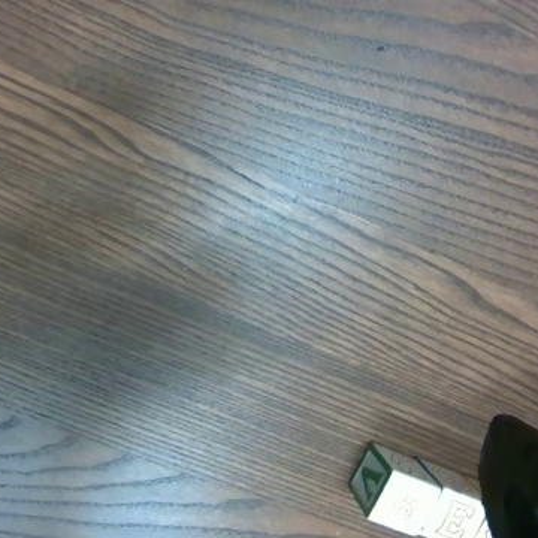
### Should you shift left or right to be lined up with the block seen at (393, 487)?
Right

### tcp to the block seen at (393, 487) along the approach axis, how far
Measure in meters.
~0.101 meters

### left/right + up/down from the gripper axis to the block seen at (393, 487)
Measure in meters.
Right 0.089 meters, down 0.134 meters

